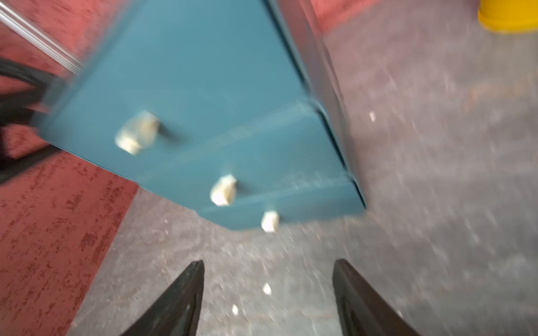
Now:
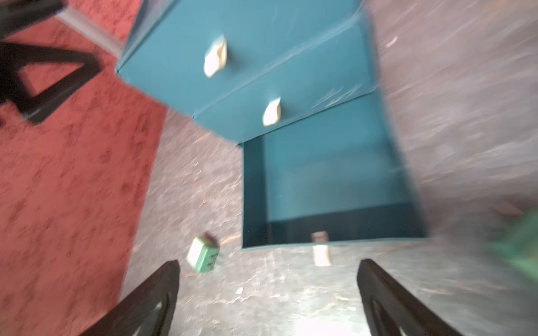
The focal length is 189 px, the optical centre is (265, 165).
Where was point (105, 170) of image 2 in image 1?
[68, 217]
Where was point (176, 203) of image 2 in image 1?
[134, 267]
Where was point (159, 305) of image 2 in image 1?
on the gripper
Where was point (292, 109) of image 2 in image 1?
[257, 183]
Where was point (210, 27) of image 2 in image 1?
[137, 95]
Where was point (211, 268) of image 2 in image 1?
out of view
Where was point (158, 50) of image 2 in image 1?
[80, 114]
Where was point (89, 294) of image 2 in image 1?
out of view
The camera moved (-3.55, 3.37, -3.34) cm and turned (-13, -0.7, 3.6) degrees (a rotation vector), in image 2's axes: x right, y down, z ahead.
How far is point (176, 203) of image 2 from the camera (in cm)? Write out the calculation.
Match in image 1: (134, 267)
Lens distortion: small, but non-square pixels can throw off triangulation
Depth by eye ≈ 44.4 cm
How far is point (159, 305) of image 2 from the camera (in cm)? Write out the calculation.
Match in image 1: it moves with the camera, so can't triangulate
Depth by eye ≈ 8.1 cm
